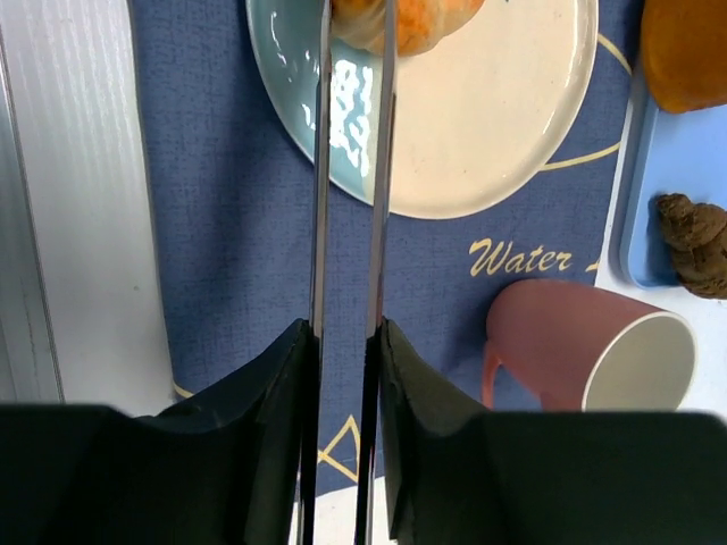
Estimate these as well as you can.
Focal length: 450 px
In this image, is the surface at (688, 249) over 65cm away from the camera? nope
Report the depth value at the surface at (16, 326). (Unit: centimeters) 21.8cm
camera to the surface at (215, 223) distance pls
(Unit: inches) 9.1in
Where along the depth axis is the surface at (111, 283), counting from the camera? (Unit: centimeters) 22.7cm
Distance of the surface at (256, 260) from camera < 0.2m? nope
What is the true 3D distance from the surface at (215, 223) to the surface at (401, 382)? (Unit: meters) 0.172m
